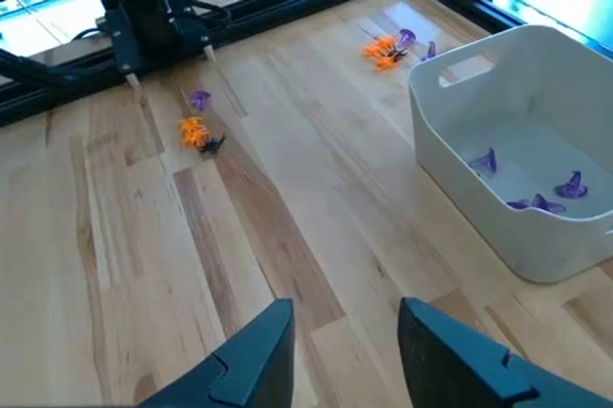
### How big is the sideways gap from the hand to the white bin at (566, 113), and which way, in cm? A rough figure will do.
Right: 21 cm.

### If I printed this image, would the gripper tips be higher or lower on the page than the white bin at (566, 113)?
Lower.

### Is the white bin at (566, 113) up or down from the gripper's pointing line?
Up.

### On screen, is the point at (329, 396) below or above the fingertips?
Below.

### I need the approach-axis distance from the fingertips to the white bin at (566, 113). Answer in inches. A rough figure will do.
~12 in.

